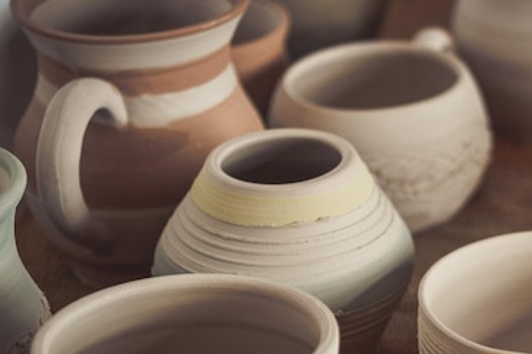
will need to grip the curved handle at 69,157, how wide is it
I need it in metres. Just the number.
0.041
Camera distance of the curved handle at 69,157, in metres? Just the number.
0.825
